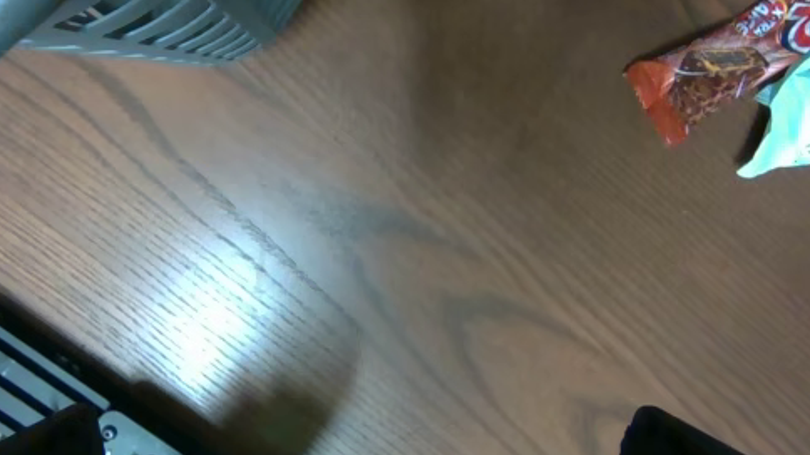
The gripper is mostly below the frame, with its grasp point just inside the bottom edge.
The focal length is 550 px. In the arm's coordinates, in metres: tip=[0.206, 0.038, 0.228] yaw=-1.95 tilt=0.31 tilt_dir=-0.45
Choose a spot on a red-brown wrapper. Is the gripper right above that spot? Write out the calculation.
Red-brown wrapper: at (712, 71)
Where the gripper would land: (351, 243)
Gap right in the image ≈ 0.202 m
Gap up in the image ≈ 0.103 m
Image right, in the arm's axes = (cos(yaw), sin(yaw)) = (cos(-1.95), sin(-1.95)) = (-0.370, -0.929)
Image up, in the arm's axes = (-sin(yaw), cos(yaw)) = (0.929, -0.370)
Move = gap right × image right + gap up × image up = 0.202 × (-0.370, -0.929) + 0.103 × (0.929, -0.370) = (0.021, -0.226) m
Goal = tip + move = (0.206, 0.038) + (0.021, -0.226) = (0.227, -0.188) m
Distance to move = √(0.021² + (-0.226)²) = 0.227 m
Lined up (within 0.02 m)? 0.227 ≥ 0.02, so no
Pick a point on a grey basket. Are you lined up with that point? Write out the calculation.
Grey basket: at (179, 2)
Where the gripper would land: (351, 243)
Gap right in the image ≈ -0.046 m
Gap up in the image ≈ 0.089 m
Image right, in the arm's axes = (cos(yaw), sin(yaw)) = (cos(-1.95), sin(-1.95)) = (-0.370, -0.929)
Image up, in the arm's axes = (-sin(yaw), cos(yaw)) = (0.929, -0.370)
Move = gap right × image right + gap up × image up = -0.046 × (-0.370, -0.929) + 0.089 × (0.929, -0.370) = (0.100, 0.010) m
Goal = tip + move = (0.206, 0.038) + (0.100, 0.010) = (0.306, 0.048) m
Distance to move = √(0.100² + 0.010²) = 0.100 m
Lined up (within 0.02 m)? 0.100 ≥ 0.02, so no
